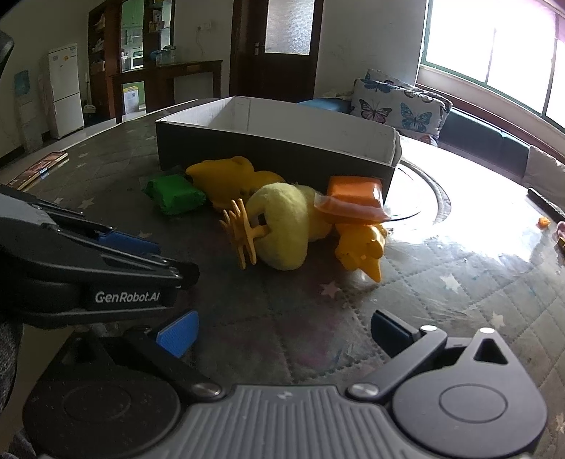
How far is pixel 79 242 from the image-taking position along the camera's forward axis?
0.087m

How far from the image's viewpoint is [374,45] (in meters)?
1.576

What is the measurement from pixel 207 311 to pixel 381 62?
210.4 centimetres

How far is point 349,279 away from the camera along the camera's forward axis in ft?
0.666

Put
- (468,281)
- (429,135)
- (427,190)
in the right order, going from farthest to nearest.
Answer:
1. (429,135)
2. (427,190)
3. (468,281)

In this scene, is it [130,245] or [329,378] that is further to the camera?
[130,245]

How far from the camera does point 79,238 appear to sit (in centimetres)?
8.9

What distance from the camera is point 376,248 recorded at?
18.1 cm

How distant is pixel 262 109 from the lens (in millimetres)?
418

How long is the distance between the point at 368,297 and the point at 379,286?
1.7cm

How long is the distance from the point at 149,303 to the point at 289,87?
2.544 meters

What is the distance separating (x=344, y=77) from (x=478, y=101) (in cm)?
128.4

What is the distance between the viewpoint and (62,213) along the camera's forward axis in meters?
0.116

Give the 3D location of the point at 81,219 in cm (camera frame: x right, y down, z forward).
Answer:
(-12.0, -0.9, 12.8)

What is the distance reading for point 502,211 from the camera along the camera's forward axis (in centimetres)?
33.9

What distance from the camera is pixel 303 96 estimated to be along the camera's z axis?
2224mm

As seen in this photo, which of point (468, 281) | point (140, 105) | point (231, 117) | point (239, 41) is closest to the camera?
point (468, 281)

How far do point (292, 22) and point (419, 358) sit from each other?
2.807 m

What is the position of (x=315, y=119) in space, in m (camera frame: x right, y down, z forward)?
(0.052, -0.174, 0.395)

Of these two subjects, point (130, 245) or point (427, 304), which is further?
point (427, 304)

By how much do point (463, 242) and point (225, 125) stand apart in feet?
1.321

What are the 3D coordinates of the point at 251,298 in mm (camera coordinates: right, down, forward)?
(-22, 48, 182)

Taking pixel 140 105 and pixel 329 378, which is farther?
pixel 140 105
